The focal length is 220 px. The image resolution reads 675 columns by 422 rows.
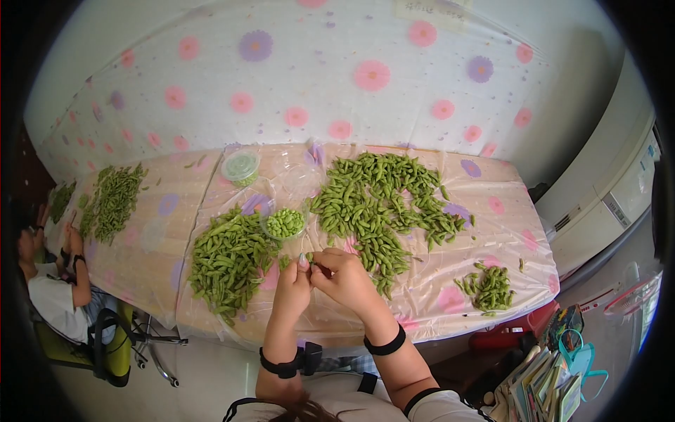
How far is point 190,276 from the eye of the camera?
0.418 meters

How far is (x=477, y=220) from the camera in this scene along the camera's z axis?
0.564 meters

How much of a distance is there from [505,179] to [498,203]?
0.571 feet

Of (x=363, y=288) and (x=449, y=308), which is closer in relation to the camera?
(x=363, y=288)

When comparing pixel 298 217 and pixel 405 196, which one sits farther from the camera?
pixel 405 196

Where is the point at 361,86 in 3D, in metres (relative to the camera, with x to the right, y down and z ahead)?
(0.059, -0.340, 0.529)

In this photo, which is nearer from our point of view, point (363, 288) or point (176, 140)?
point (363, 288)

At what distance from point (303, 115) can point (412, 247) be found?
1.599 ft

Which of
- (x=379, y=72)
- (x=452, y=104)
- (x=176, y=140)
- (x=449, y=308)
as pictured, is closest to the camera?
(x=449, y=308)

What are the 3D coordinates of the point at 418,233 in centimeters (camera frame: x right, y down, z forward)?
(20.1, 6.3, 53.1)

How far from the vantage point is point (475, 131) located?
638 mm

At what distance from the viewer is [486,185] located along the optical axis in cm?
65.4

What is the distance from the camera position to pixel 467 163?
714 millimetres

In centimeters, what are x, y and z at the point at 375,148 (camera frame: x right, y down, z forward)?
(12.0, -20.7, 71.2)

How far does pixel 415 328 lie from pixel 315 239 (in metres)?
0.313

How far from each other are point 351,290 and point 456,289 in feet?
1.083

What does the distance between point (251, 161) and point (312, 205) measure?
21.7 centimetres

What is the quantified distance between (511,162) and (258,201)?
1052 mm

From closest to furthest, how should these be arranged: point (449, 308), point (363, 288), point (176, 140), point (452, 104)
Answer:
1. point (363, 288)
2. point (449, 308)
3. point (452, 104)
4. point (176, 140)

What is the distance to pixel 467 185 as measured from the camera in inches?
25.35

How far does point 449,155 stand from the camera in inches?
28.24

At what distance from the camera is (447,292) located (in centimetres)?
44.7

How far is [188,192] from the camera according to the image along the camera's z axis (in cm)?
57.6
